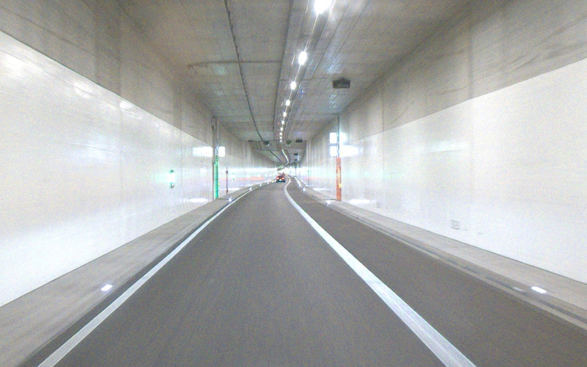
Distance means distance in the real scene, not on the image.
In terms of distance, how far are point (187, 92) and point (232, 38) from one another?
29.8ft

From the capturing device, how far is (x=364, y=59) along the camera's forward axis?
63.8 feet

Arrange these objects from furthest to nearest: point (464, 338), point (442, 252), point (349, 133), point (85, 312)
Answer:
point (349, 133)
point (442, 252)
point (85, 312)
point (464, 338)

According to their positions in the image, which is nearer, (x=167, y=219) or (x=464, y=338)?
(x=464, y=338)

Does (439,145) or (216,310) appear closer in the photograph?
(216,310)

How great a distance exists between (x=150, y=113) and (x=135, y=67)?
2133 mm

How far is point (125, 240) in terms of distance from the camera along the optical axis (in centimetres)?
1354

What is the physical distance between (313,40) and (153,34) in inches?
165

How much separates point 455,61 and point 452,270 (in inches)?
222

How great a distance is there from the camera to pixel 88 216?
1067cm

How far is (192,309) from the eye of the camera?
24.3 ft

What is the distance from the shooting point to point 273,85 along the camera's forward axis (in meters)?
24.8

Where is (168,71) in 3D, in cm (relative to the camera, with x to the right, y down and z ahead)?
(-397, -338, 1984)

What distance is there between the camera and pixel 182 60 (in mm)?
19154

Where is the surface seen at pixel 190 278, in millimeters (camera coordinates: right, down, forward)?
(-1575, 1382, 9575)

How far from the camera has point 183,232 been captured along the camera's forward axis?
675 inches

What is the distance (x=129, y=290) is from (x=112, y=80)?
5.24 meters

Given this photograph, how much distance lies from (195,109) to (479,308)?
21583 millimetres

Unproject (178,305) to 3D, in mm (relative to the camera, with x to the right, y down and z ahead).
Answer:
(-1406, 1415, 7698)

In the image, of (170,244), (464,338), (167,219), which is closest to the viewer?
(464,338)

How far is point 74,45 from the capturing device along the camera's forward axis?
995 centimetres

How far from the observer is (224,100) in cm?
2951

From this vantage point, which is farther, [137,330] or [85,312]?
[85,312]
